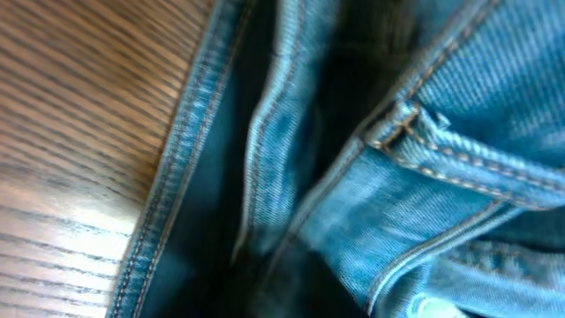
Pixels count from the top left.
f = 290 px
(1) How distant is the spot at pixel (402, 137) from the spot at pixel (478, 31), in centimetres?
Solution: 3.0 cm
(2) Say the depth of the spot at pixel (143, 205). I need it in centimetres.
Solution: 9.5 cm
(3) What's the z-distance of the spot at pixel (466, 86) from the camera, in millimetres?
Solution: 74 mm
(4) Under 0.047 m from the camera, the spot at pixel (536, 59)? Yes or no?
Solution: No
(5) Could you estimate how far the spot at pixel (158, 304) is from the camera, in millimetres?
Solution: 105 mm
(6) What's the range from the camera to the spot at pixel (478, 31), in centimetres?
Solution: 6.8 cm
